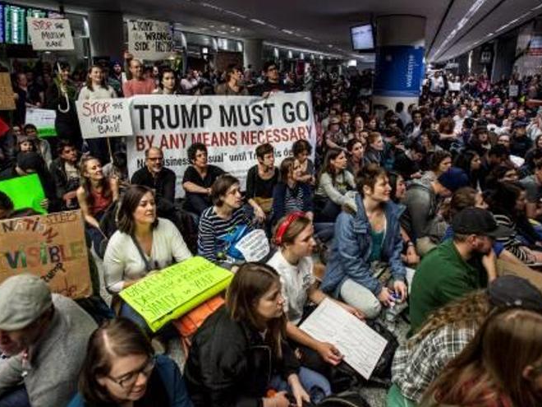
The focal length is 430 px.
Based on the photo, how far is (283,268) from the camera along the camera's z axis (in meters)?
3.20

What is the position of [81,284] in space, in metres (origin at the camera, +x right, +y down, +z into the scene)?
(-1.33, 0.57, 2.95)

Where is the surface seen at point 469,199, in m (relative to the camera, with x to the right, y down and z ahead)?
(1.78, -0.04, 4.02)

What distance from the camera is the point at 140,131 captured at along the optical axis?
562 centimetres

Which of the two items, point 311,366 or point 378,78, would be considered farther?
point 378,78

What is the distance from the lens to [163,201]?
4.21 m

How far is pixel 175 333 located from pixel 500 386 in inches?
102

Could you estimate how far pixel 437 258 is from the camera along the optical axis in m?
2.88

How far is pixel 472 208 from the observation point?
9.86ft

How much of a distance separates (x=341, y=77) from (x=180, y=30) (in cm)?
1132

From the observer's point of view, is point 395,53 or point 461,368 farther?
point 395,53

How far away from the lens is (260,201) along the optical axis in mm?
5295

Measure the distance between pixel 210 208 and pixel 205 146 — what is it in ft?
5.27

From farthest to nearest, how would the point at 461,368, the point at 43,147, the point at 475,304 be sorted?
the point at 43,147
the point at 475,304
the point at 461,368

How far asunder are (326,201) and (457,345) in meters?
3.87

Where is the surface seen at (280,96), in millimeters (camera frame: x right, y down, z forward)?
(133, -1581, 6420)

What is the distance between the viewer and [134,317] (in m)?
2.94

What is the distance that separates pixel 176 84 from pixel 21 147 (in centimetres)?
277

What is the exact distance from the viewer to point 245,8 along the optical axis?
1451 centimetres

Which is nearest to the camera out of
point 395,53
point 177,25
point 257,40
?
point 395,53

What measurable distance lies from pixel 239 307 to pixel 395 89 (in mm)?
13622

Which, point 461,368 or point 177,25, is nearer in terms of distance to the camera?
point 461,368

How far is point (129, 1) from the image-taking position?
13782 millimetres
